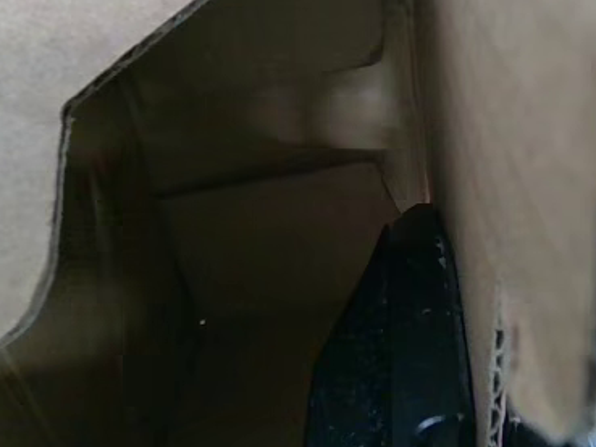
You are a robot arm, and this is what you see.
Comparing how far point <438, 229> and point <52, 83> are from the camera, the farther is point <438, 229>.
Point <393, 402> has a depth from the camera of 2.5 inches.
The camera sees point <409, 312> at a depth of 2.7 inches.
